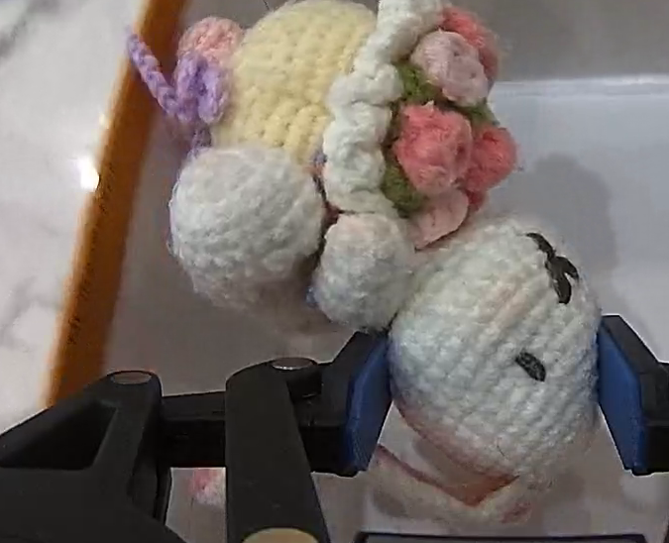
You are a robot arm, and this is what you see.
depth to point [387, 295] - 13 cm
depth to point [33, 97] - 32 cm
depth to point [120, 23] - 33 cm
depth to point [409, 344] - 13 cm
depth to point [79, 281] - 14 cm
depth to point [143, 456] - 9 cm
